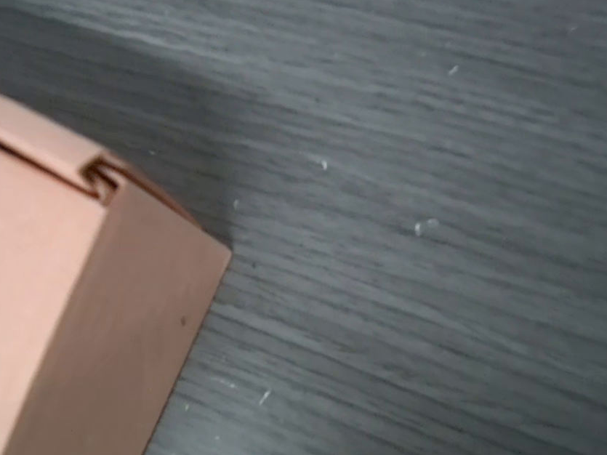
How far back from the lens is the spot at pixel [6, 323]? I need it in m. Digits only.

0.073

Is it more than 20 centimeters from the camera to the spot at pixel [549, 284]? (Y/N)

N

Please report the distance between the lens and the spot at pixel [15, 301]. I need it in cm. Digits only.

7.3

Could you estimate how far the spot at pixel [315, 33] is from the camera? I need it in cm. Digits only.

11.7

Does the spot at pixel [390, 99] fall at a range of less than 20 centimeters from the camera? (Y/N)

Y

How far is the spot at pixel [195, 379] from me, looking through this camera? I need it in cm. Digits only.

10.6

